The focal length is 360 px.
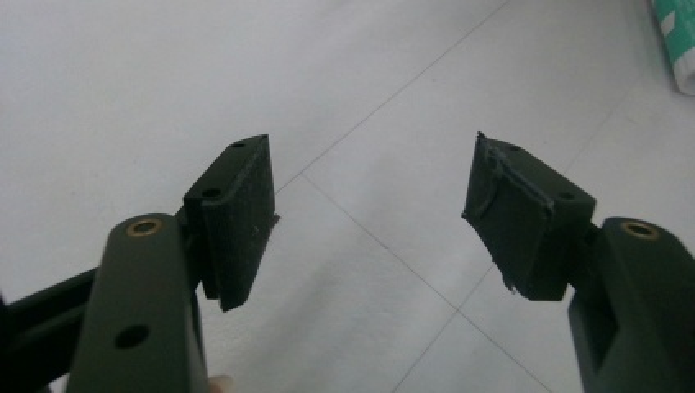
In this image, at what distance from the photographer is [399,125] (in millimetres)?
186

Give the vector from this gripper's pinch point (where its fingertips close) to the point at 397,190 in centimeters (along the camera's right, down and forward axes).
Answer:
(1.9, 0.2, 6.0)

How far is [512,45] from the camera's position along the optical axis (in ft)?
0.703

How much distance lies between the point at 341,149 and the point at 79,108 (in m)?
0.144

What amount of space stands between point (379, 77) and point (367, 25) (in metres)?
0.046

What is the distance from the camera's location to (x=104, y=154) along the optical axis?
0.176 meters

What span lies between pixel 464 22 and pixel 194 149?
0.180 metres

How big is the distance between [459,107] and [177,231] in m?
0.160

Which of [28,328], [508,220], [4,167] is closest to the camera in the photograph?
[28,328]

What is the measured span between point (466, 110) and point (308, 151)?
0.286 feet

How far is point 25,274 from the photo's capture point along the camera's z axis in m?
0.147

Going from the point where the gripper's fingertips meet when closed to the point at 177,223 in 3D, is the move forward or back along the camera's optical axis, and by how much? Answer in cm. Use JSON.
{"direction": "back", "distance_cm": 2.7}

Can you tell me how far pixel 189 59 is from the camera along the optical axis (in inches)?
8.19

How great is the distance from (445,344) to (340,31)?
184 mm

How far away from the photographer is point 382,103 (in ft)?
0.632

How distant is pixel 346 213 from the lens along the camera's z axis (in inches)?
6.38

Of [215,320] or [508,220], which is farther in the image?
[215,320]

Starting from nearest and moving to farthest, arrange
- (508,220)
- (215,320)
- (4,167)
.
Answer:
(508,220), (215,320), (4,167)

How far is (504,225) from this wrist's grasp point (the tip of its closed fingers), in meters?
0.041

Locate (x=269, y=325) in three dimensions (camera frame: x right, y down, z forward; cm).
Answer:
(-3.1, 5.0, 13.9)

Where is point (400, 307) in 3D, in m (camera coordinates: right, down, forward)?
(0.021, 0.044, 0.143)

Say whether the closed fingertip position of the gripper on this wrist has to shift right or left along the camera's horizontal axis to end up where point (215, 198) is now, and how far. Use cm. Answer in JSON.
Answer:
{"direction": "left", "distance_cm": 3.4}

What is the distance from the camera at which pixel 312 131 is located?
0.184 metres

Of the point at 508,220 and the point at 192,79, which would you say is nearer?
the point at 508,220

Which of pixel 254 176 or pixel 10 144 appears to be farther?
pixel 10 144

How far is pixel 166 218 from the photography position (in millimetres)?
81

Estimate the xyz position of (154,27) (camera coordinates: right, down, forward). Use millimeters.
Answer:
(-121, -107, 222)
